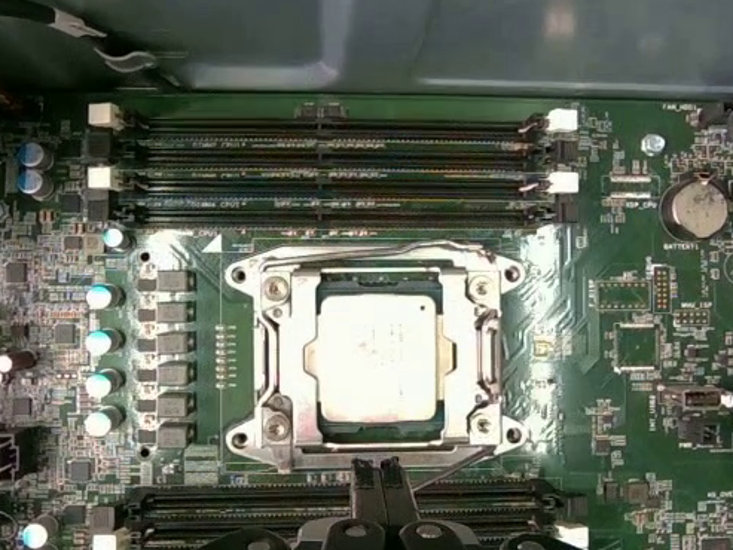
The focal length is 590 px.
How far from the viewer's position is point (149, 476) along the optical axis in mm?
198

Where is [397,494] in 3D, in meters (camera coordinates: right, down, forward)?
(0.007, 0.053, 0.140)

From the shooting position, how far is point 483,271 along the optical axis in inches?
8.13

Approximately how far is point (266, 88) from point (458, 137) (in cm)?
7.0

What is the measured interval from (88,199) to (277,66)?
7.5cm

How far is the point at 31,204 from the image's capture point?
0.654ft

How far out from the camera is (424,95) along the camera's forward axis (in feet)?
0.691

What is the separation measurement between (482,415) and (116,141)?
152 mm

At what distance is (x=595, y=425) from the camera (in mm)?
212

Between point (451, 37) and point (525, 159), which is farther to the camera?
point (525, 159)

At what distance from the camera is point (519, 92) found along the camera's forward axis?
0.697 feet

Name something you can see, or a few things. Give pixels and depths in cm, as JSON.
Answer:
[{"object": "cpu", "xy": [378, 353], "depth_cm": 19.9}, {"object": "board", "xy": [619, 409], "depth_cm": 21.3}]

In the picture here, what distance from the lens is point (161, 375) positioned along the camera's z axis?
0.193 meters

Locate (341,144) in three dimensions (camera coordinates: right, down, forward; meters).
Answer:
(-0.009, -0.046, 0.208)

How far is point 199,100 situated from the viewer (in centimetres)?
20.5

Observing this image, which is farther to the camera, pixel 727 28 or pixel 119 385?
pixel 119 385

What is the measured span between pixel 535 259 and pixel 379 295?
59 mm

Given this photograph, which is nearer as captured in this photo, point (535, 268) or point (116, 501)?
point (116, 501)
